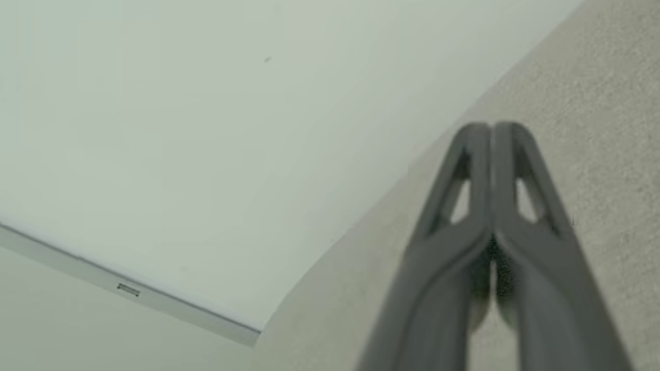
point column 313, row 191 or point column 604, row 40 farther away: point column 313, row 191
sensor-to-point column 372, row 5 distance (centimeters): 67.9
measured distance point column 211, row 342 to point column 650, row 201 (centimeters): 105.2
deeper object, point column 650, row 201 vs point column 266, row 232: point column 266, row 232
point column 211, row 342 depth estimate (centimeters): 121.4
